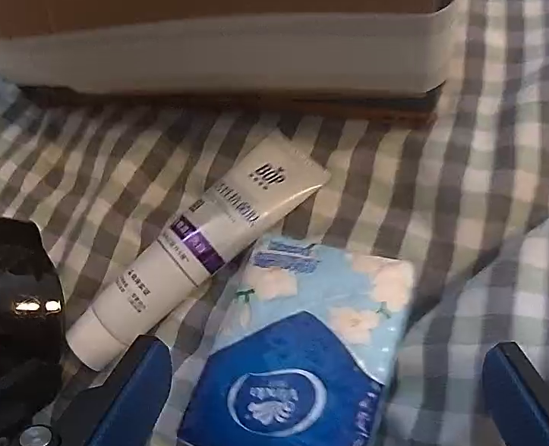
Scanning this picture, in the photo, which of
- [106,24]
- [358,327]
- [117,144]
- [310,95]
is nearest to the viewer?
[358,327]

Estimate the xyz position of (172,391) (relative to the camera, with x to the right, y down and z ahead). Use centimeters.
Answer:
(-3.5, 5.6, 14.8)

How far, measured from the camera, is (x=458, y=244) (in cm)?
15.5

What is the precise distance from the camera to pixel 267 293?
5.48 inches

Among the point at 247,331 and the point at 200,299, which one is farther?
the point at 200,299

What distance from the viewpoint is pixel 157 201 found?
193mm

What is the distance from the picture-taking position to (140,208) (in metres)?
0.192

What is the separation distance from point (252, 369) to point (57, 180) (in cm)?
14.0

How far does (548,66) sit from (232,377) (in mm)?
167

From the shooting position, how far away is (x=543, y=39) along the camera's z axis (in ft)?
0.564

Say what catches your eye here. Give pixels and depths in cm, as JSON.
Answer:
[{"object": "blue tissue pack", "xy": [306, 377], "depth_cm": 12.0}, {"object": "white cream tube", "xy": [199, 231], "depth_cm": 16.8}]

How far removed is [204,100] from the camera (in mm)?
196

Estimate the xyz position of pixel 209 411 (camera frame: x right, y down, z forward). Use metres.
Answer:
(-0.019, 0.053, 0.123)

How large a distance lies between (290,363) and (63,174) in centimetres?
14.8

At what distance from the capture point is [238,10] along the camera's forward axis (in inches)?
5.34

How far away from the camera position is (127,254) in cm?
18.2

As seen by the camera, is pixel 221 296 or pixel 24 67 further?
pixel 24 67

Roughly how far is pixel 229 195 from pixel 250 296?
48 millimetres
